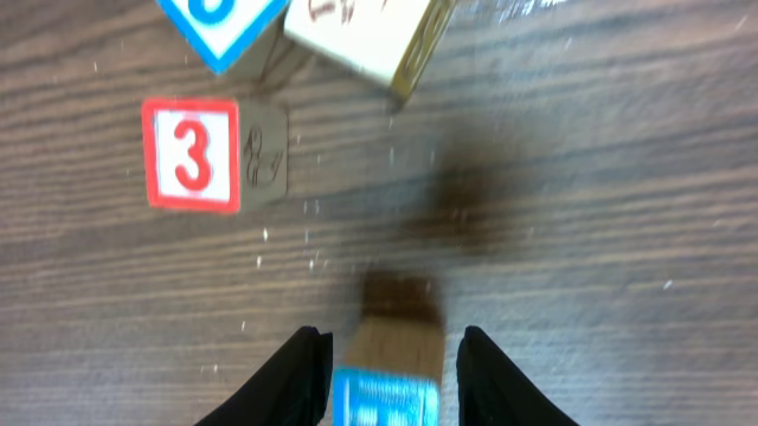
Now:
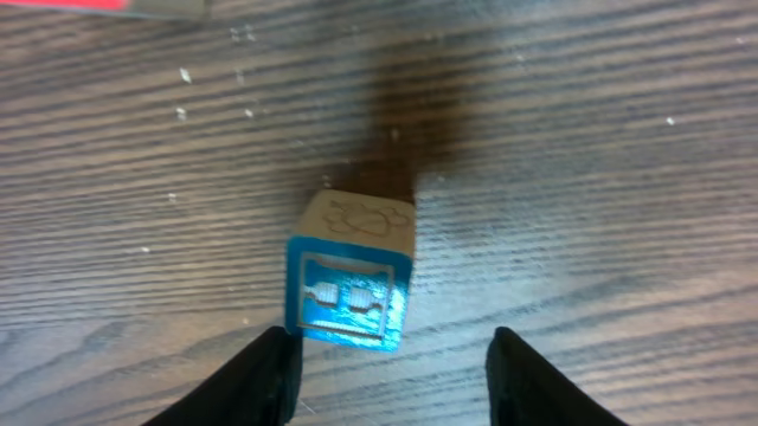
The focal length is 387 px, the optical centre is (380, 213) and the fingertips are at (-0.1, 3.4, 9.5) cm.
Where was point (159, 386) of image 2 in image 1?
out of view
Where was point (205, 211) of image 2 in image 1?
[268, 338]
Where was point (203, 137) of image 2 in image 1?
[273, 280]
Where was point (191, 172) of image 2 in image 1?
[261, 306]
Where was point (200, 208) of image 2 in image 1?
[265, 336]
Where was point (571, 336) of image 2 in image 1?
out of view
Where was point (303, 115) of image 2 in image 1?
[354, 267]
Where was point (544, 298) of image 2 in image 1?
out of view
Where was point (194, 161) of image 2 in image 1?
[265, 298]
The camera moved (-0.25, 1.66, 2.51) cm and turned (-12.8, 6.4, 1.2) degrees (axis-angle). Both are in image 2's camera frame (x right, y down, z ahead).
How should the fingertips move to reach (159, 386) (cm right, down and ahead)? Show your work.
Match in image 1: out of view, so can't triangulate
Depth ≈ 15.7 cm
Right of the camera ≈ -9.1 cm
Down from the camera ≈ 7.1 cm
From the fingertips = (right, down, depth) − fingertips = (-9.1, 7.1, 15.7) − (-0.1, 3.4, 9.5) = (-9.0, 3.7, 6.2) cm
Would the fingertips close on that exact spot? no
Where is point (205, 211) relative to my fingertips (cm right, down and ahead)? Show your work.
Match in image 1: (268, 338)
Lens distortion: small
Corrected for the turn = (268, 338) rotated by (12.8, -6.4, -1.2) degrees = (228, 253)
Disparity in y = 253 − 211 = 42 px
Pixels from centre = 253 − 213 = 40 px
Depth = (focal length × move down − pixels from centre × move ahead) ÷ disparity = (387 × 1.66 − 40 × 2.51) ÷ 42 = (642.42 − 100.4) ÷ 42 = 542.02 ÷ 42 = 12.9 cm
Right of the camera = (x − centre x) × depth ÷ focal length = (205 − 380) × 12.9 ÷ 387 = -5.8 cm
Down from the camera = (y − centre y) × depth ÷ focal length = (211 − 213) × 12.9 ÷ 387 = -0.1 cm
From the fingertips = (right, down, depth) − fingertips = (-5.8, -0.1, 12.9) − (-0.1, 3.4, 9.5) = (-5.7, -3.5, 3.4) cm
Would the fingertips close on that exact spot? no
